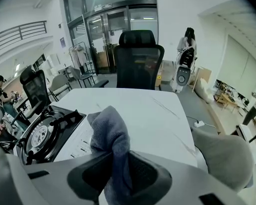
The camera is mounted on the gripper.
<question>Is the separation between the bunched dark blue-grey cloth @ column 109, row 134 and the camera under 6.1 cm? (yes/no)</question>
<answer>No.</answer>
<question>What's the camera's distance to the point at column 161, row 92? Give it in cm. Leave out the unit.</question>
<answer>37.9</answer>
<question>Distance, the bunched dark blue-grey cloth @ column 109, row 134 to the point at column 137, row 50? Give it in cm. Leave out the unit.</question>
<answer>83.5</answer>
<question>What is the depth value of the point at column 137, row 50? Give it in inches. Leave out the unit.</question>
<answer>27.4</answer>
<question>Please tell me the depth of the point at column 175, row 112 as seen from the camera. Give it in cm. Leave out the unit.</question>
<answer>27.2</answer>
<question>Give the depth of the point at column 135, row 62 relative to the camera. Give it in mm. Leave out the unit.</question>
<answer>758</answer>
